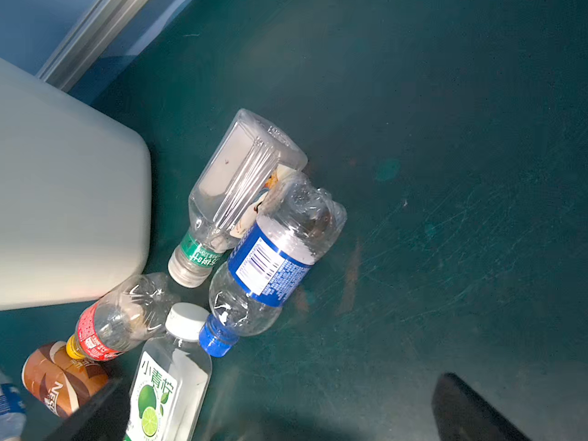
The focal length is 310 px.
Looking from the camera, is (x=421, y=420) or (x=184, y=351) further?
(x=184, y=351)

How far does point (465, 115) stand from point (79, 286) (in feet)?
1.19

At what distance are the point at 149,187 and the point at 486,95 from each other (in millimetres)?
337

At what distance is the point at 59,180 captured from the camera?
26.3cm

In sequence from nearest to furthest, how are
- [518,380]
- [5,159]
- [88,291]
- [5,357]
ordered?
[518,380], [5,159], [88,291], [5,357]

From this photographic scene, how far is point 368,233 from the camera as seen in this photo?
243 millimetres

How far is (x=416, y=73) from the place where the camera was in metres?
0.24

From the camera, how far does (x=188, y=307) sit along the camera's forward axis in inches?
11.34

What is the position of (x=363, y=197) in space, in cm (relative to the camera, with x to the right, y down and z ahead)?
(5.4, -1.7, 24.9)

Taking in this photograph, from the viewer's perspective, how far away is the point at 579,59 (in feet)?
0.65

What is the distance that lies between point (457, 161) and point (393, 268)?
0.268 feet

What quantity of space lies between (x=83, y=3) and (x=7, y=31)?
103 millimetres

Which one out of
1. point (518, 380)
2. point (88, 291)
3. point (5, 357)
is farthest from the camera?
point (5, 357)

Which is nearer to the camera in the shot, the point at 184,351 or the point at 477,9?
the point at 477,9

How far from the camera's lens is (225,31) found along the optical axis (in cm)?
35.5

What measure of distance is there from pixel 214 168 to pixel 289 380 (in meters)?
0.17

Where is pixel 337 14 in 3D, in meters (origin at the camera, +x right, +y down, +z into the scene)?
(0.039, -0.177, 0.285)

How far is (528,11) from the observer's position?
21.5 cm

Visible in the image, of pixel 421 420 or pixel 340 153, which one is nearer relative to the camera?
pixel 421 420

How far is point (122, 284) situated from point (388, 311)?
25.2 centimetres

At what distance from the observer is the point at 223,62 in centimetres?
34.8

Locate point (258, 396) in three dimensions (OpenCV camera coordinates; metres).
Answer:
(-0.031, 0.142, 0.266)

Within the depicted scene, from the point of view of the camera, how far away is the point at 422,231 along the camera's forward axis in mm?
226
